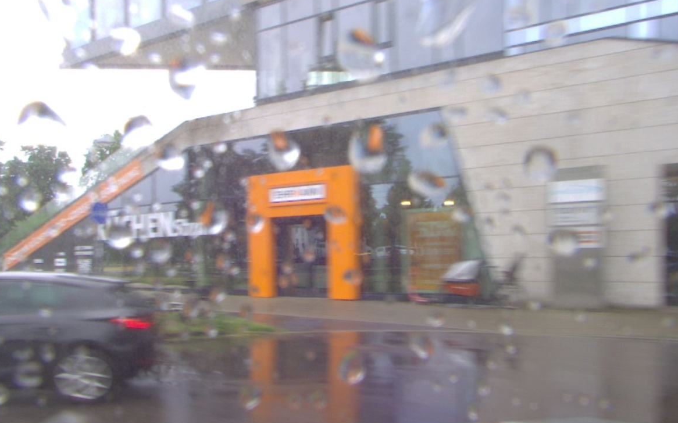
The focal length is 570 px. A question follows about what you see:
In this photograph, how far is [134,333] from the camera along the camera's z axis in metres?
6.19

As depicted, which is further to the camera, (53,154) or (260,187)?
(53,154)

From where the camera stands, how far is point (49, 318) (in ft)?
19.4

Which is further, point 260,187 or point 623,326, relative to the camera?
point 260,187

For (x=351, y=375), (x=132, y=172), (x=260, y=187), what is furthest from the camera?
(x=132, y=172)

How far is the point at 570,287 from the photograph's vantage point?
560 inches

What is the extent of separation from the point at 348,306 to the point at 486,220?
176 inches

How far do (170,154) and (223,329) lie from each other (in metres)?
12.4

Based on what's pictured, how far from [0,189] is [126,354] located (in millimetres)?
71482

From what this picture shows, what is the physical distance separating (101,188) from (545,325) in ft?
64.2

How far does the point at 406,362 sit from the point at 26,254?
85.6ft

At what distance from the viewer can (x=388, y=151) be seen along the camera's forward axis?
3340 centimetres

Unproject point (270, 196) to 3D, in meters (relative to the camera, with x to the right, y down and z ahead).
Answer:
(-2.31, -0.47, 19.32)

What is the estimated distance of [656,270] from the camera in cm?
1405

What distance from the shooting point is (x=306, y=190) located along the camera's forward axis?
1863 centimetres

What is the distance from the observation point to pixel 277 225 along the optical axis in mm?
19745

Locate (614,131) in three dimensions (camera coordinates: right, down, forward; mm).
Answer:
(6785, -1863, 14739)

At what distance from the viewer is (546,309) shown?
14654 millimetres

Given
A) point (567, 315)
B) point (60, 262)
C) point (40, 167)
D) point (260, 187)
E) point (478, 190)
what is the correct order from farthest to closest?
point (40, 167)
point (60, 262)
point (260, 187)
point (478, 190)
point (567, 315)

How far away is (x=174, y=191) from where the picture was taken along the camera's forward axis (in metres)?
38.1

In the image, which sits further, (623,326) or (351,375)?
(351,375)

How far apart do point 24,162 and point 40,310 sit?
7624 cm

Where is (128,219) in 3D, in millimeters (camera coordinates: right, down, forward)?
(-8775, 333, 23482)
